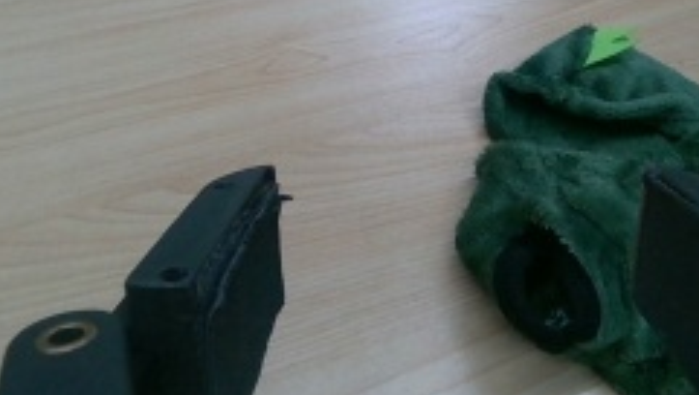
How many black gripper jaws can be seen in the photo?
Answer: Two black gripper jaws can be seen.
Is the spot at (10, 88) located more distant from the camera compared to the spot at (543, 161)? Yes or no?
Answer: yes
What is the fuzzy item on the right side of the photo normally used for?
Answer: It looks like a small piece of clothing, which is normally worn for warmth or as a costume.
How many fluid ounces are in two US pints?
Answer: 32 US fluid ounces
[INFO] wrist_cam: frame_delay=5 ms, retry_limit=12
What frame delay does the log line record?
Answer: The log line records a frame delay of 5 ms.
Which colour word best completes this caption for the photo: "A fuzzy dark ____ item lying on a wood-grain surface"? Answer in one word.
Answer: Green
